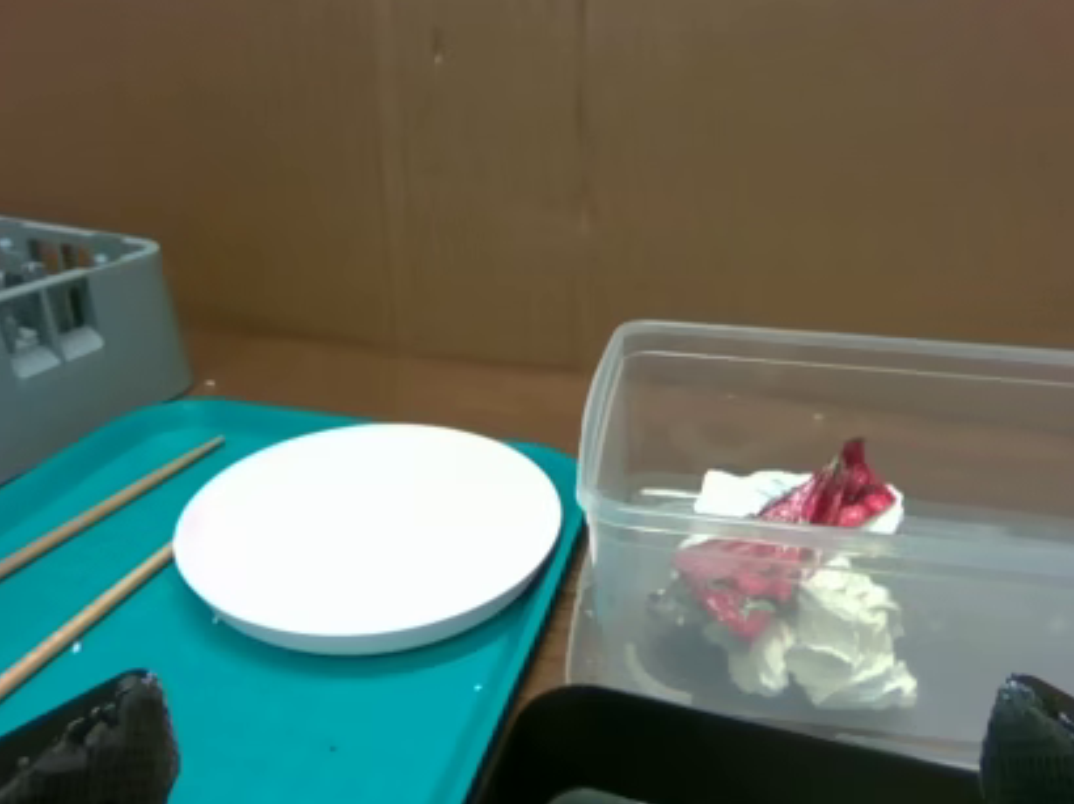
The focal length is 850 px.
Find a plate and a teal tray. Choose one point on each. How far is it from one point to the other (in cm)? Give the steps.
Plate: pixel (368, 532), depth ~ 43.3 cm
Teal tray: pixel (333, 742), depth ~ 31.8 cm
Difference across the image ~ 6.4 cm
Depth difference = 43.3 - 31.8 = 11.5 cm
Straight-line distance = sqrt(difference across the image**2 + depth difference**2) = sqrt(6.4**2 + 11.5**2) = 13.2 cm
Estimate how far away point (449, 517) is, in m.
0.447
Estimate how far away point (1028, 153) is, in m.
0.512
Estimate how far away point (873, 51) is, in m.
0.509
